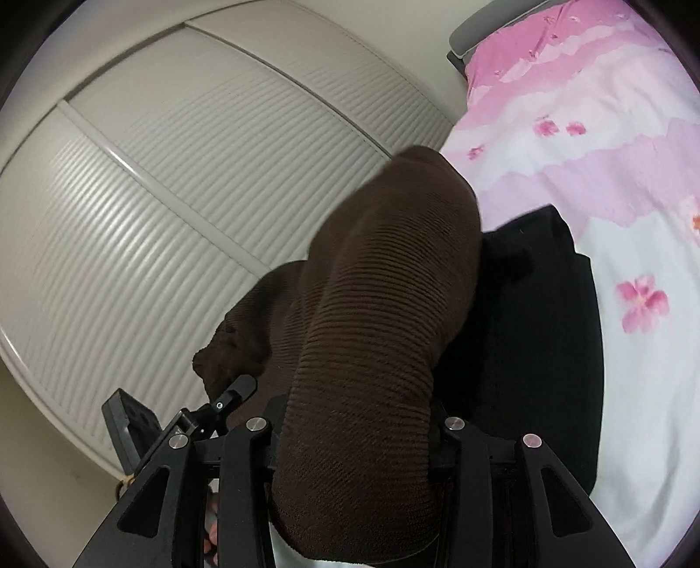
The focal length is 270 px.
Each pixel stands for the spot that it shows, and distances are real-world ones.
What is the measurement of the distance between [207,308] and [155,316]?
0.179m

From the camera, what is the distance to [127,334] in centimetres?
61.8

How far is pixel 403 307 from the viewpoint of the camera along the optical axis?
77 millimetres

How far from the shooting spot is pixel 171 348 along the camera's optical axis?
692 millimetres

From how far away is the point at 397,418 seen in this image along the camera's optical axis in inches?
2.56

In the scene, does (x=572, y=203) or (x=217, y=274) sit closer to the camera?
(x=572, y=203)

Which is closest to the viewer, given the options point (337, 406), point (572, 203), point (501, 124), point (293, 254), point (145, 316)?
point (337, 406)

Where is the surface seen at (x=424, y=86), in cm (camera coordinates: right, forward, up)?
(52.7, 147.8, 159.7)

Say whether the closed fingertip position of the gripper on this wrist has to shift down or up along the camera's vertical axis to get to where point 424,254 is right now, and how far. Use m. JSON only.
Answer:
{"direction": "up", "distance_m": 0.052}

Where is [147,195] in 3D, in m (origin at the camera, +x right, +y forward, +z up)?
(-0.720, 0.684, 0.369)

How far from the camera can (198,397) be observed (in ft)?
2.337

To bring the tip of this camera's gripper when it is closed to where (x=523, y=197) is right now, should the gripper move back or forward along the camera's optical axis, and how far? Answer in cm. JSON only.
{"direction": "forward", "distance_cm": 13.2}

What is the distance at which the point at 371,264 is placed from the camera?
83mm

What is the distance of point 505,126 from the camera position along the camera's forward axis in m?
0.379

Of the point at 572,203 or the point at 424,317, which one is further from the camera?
the point at 572,203

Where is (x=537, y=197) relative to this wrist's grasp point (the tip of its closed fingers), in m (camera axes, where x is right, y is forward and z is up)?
(0.212, 0.111, 0.156)

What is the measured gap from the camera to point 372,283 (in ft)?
0.261

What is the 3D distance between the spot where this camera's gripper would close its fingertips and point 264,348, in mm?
102

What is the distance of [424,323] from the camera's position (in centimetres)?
7.8

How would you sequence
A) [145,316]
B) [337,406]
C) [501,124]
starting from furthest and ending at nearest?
1. [145,316]
2. [501,124]
3. [337,406]

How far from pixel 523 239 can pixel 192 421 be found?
25.6 centimetres

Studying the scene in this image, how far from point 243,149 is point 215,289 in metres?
0.582

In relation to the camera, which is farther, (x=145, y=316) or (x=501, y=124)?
(x=145, y=316)

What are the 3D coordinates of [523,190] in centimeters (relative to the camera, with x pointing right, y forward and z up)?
(21.2, 26.7, 13.7)

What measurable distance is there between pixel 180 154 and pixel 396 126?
3.781 feet

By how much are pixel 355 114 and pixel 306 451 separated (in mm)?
1516

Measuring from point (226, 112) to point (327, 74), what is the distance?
67.0 cm
